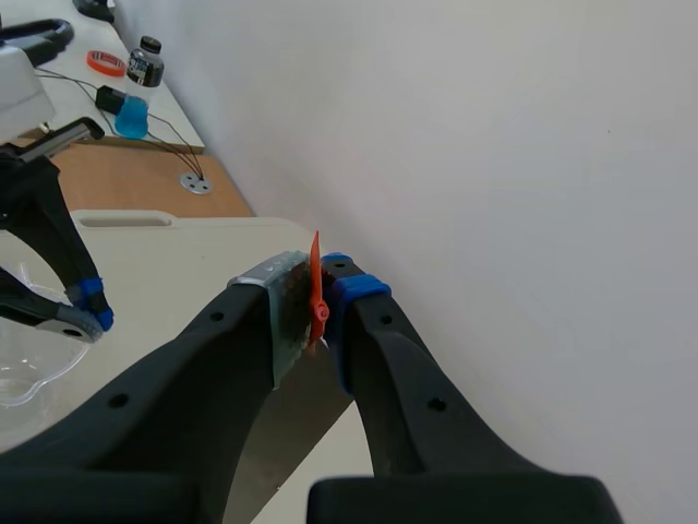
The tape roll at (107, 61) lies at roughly 113 centimetres from the camera.
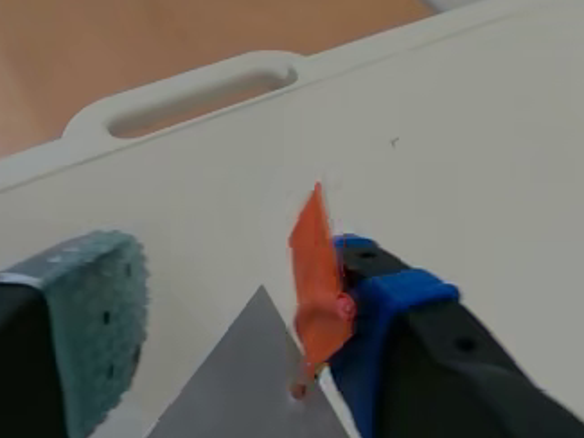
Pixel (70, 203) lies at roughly 31 centimetres from the camera.
